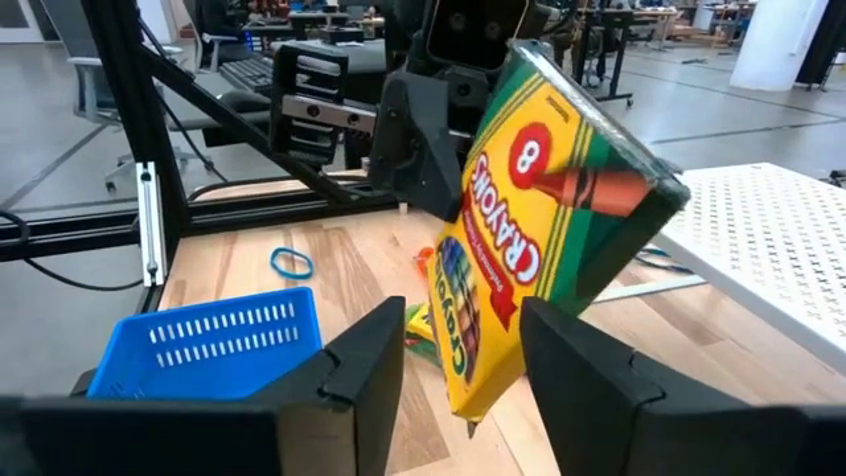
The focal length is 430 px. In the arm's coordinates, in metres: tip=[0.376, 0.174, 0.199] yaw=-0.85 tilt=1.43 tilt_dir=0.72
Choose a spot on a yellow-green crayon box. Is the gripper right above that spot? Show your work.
Yellow-green crayon box: pixel (574, 196)
Where the gripper would land: (463, 413)
Error right in the image: about 0.024 m
Error up in the image: about 0.004 m
Image right, in the arm's axes = (cos(yaw), sin(yaw)) = (cos(-0.85), sin(-0.85)) = (0.660, -0.751)
Image up, in the arm's axes = (-sin(yaw), cos(yaw)) = (0.751, 0.660)
Move = error right * image right + error up * image up = 0.024 * (0.660, -0.751) + 0.004 * (0.751, 0.660) = (0.019, -0.015) m
New position = tip + move = (0.376, 0.174) + (0.019, -0.015) = (0.395, 0.159) m
Length of the move = sqrt(0.019^2 + (-0.015)^2) = 0.024 m
Lined up (within 0.02 m)? 0.024 >= 0.02, so no
